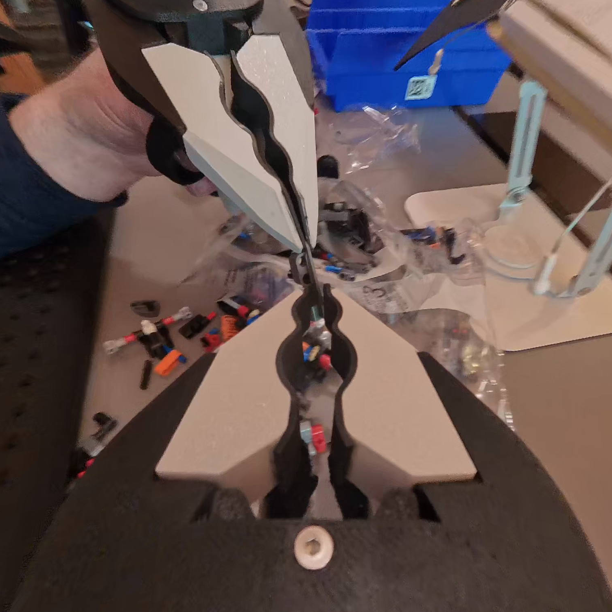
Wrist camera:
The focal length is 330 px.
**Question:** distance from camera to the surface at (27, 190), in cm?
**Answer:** 26.8 cm from the camera.

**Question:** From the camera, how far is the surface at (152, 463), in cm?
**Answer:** 6.5 cm or so.

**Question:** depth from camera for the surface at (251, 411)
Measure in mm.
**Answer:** I'd say 76 mm.

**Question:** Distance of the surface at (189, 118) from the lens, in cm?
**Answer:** It's roughly 13.8 cm from the lens.

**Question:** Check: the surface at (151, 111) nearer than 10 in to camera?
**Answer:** Yes

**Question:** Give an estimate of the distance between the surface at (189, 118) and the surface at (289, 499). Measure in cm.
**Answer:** Around 21.9 cm, point to point.

